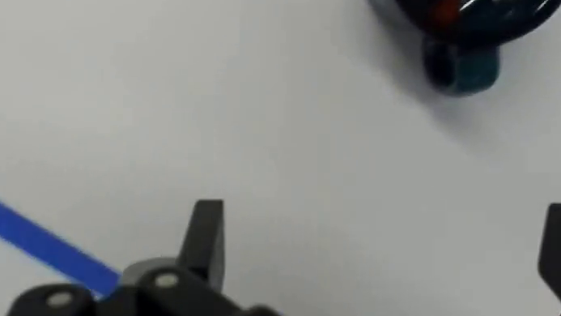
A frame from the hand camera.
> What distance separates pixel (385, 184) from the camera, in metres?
0.420 metres
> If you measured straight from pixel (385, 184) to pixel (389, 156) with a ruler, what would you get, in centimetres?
2.0 centimetres
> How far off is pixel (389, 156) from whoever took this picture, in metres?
0.416 metres
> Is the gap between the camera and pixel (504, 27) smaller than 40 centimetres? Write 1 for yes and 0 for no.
1
